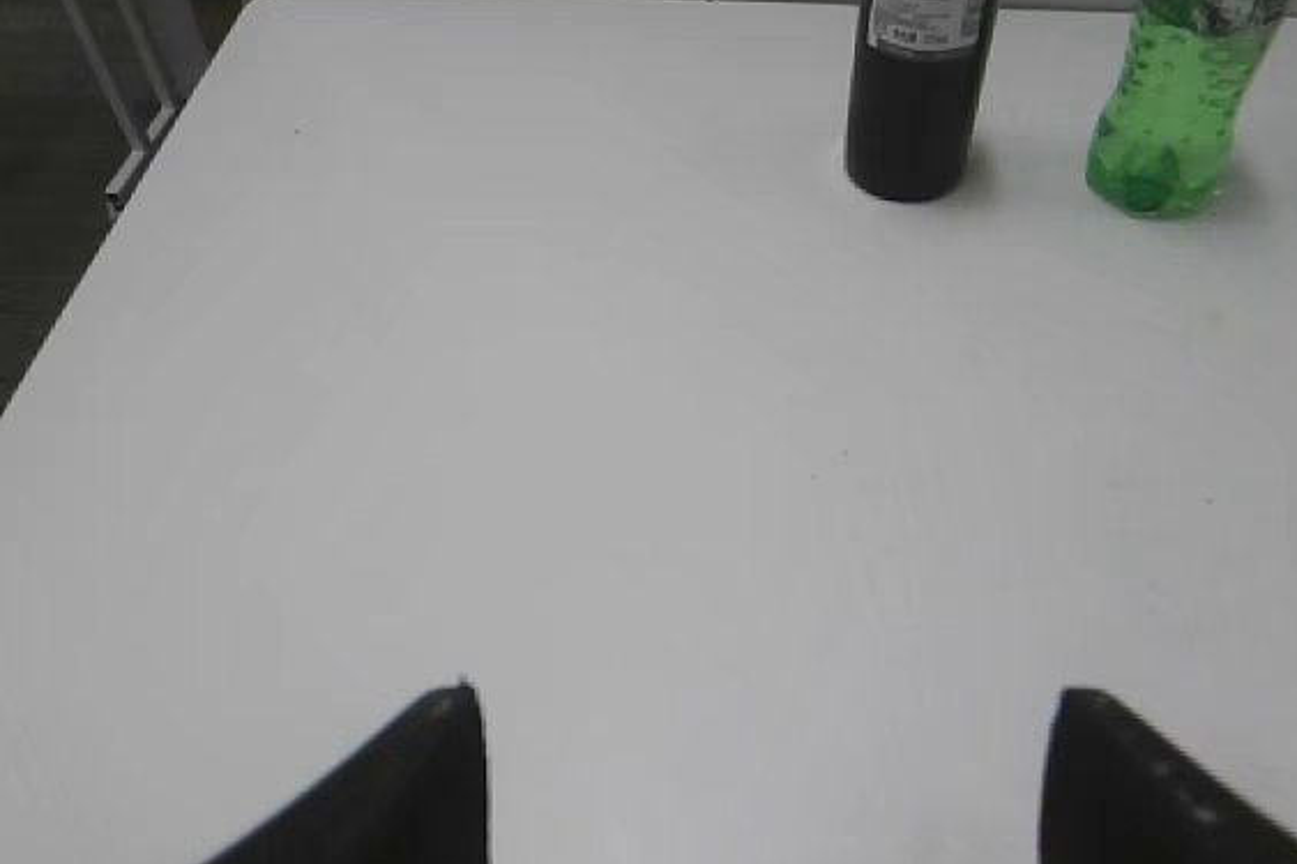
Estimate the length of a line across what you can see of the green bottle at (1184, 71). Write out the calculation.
Physical size ~ 5.1 cm
Endpoints: (1129, 53), (1245, 91)
Apparent size = sqrt((1245 - 1129)**2 + (91 - 53)**2) = 122 px
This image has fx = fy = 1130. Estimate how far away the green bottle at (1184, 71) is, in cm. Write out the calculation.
Depth = focal length * physical size / apparent size = 1130 * 5.1 / 122 = 47.2 cm
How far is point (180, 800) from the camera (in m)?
0.342
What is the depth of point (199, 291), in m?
0.482
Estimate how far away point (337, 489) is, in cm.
41.8
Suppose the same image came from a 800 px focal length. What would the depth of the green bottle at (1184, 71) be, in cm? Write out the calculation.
Depth = focal length * physical size / apparent size = 800 * 5.1 / 122 = 33.4 cm
